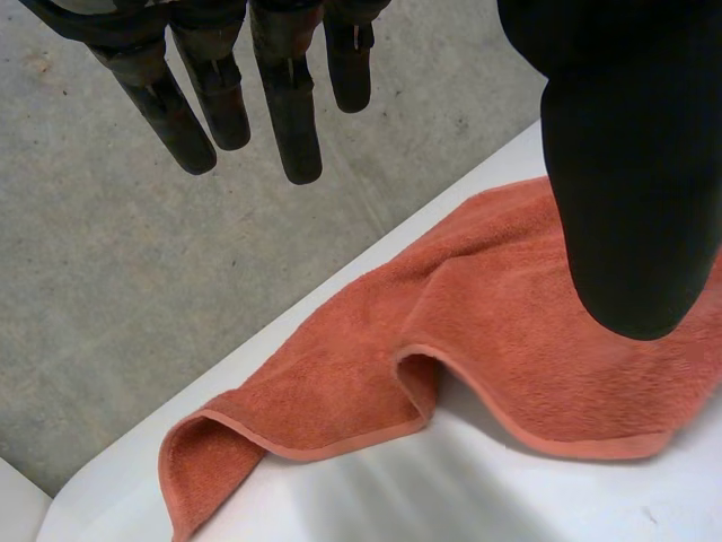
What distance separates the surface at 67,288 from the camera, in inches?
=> 21.4 in, roughly.
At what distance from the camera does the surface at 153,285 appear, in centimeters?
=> That's 58.0 cm.
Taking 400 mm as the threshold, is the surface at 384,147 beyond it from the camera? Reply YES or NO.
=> YES
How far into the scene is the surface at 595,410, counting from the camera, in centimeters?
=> Depth: 21.4 cm.
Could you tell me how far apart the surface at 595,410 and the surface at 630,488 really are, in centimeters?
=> Best guess: 3.7 cm.
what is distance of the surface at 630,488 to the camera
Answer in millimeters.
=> Roughly 186 mm.
